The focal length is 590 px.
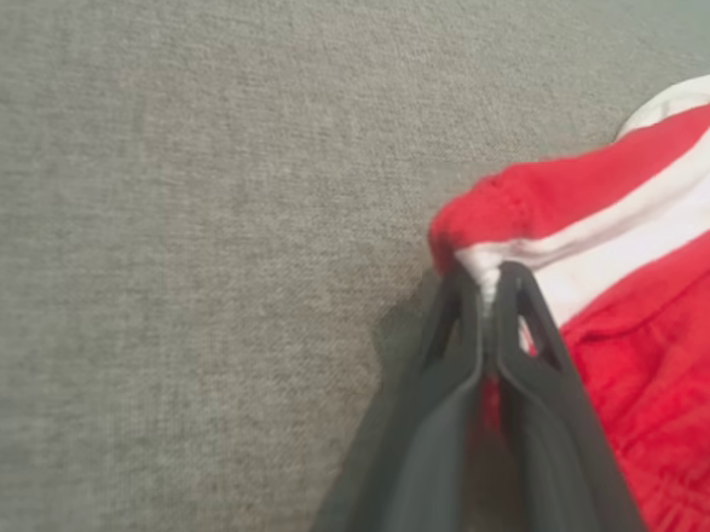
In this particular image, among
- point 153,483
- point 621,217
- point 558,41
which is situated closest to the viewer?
point 153,483

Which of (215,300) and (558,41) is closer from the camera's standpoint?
(215,300)

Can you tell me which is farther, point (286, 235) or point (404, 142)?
point (404, 142)

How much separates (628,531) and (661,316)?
0.096 meters

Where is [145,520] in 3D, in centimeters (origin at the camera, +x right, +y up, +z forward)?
(-3.0, -3.7, 9.7)

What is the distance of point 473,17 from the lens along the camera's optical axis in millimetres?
211

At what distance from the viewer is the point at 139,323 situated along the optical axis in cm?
11.3

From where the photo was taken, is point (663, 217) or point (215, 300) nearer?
point (215, 300)

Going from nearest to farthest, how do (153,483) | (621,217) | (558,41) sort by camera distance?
(153,483) → (621,217) → (558,41)

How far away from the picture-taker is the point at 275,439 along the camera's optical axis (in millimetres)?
108

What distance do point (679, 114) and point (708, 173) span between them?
0.031 meters

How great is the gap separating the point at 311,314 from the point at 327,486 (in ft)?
0.106

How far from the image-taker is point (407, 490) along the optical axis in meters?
0.066

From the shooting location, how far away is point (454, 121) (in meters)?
0.169

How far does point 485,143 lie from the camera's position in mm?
167

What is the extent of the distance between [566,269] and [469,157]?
0.157ft

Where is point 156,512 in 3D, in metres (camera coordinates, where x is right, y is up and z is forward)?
(-0.029, -0.037, 0.098)

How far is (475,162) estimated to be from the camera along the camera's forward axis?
0.161 meters

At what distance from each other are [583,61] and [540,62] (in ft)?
0.086

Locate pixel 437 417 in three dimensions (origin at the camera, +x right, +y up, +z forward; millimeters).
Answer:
(10, -19, 74)

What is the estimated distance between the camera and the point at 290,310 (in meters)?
0.121

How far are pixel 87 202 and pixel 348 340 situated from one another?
2.15 inches

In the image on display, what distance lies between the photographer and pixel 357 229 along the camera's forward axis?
0.137m
